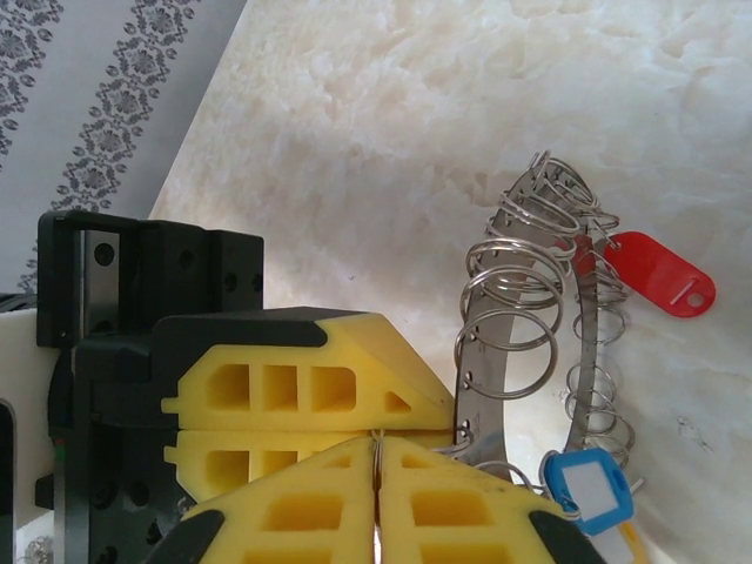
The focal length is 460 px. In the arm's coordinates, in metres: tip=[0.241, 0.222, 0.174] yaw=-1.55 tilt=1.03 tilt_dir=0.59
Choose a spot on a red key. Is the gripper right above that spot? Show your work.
Red key: at (653, 270)
Spot straight below the gripper: (616, 458)
Offset right in the picture ≈ 0.032 m
Offset up in the picture ≈ 0.078 m
Picture right, in the arm's axes = (cos(yaw), sin(yaw)) = (cos(-1.55), sin(-1.55)) = (0.021, -1.000)
Picture up, in the arm's axes = (-sin(yaw), cos(yaw)) = (1.000, 0.021)
Move = offset right × picture right + offset up × picture up = 0.032 × (0.021, -1.000) + 0.078 × (1.000, 0.021) = (0.079, -0.030) m
Goal = tip + move = (0.241, 0.222) + (0.079, -0.030) = (0.320, 0.192) m
Length of the move = √(0.079² + (-0.030)²) = 0.085 m
Lined up (within 0.02 m)? 0.085 ≥ 0.02, so no
